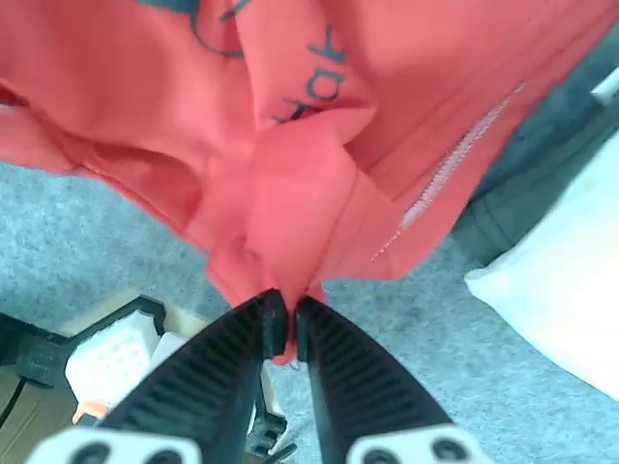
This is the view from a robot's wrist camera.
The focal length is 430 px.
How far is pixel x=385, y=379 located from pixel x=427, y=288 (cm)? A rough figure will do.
approximately 13 cm
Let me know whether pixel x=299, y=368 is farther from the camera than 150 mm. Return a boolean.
true
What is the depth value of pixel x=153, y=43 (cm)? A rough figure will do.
approximately 16 cm
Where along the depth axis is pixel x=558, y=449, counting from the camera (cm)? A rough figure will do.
approximately 27 cm
